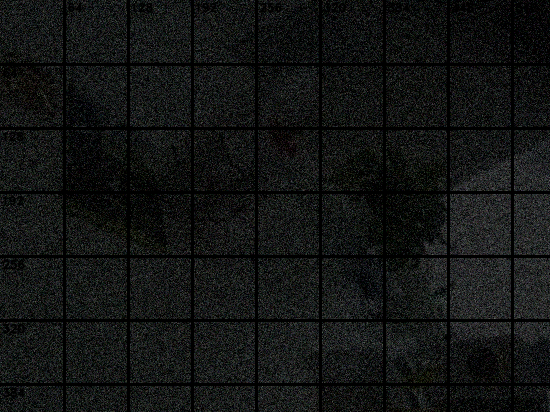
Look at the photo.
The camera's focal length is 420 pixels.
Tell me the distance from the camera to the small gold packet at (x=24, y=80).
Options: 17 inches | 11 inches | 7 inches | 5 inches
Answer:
11 inches
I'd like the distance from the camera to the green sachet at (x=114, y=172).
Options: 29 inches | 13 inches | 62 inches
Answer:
13 inches
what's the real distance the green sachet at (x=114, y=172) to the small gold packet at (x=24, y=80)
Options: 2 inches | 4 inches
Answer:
4 inches
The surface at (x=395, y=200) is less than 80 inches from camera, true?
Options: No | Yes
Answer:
Yes
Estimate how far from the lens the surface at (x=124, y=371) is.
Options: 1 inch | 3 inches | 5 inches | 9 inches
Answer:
9 inches
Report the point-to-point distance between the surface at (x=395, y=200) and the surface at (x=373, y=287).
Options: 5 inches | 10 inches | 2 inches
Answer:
10 inches
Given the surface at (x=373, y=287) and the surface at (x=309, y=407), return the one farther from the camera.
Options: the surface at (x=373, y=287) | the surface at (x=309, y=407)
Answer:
the surface at (x=373, y=287)
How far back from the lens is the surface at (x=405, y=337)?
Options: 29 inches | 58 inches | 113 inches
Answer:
58 inches
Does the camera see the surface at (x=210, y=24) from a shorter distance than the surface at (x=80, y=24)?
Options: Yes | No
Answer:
No
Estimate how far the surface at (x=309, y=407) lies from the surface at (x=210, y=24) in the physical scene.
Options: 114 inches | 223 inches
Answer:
114 inches
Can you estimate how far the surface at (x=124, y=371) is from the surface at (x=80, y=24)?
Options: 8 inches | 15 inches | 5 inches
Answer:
15 inches
